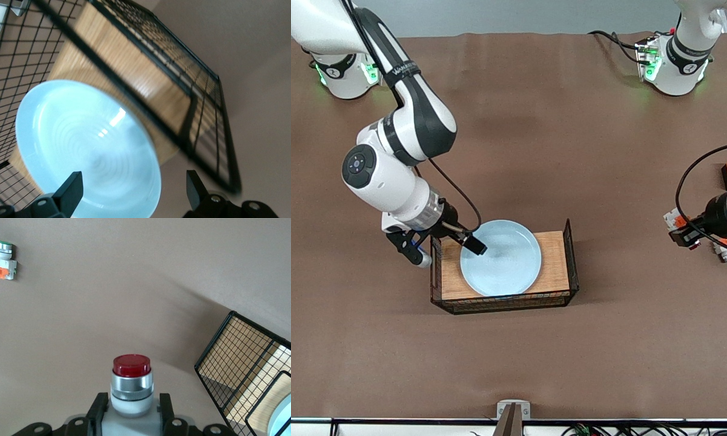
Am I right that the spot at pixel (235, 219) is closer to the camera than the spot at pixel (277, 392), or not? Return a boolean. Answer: False
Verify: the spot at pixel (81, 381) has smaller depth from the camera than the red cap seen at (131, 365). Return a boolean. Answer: False
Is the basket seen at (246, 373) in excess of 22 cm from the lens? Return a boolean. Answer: True
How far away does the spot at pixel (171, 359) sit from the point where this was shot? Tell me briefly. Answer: Estimated at 49.7 cm.
